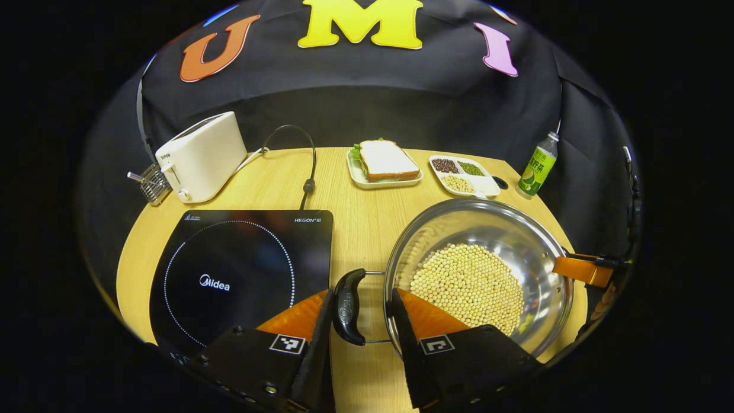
pixel (397, 306) camera distance (centimetres) ... 11.2
closest between pixel (481, 287) and pixel (468, 259) ... pixel (481, 287)
depth reading for pixel (275, 215) (centimetres) ... 23.5
distance pixel (275, 215) to pixel (516, 293) (centimetres) ... 36.1
farther of pixel (457, 106) and pixel (516, 293) ... pixel (457, 106)
camera range to pixel (388, 160) (centimetres) ... 36.3
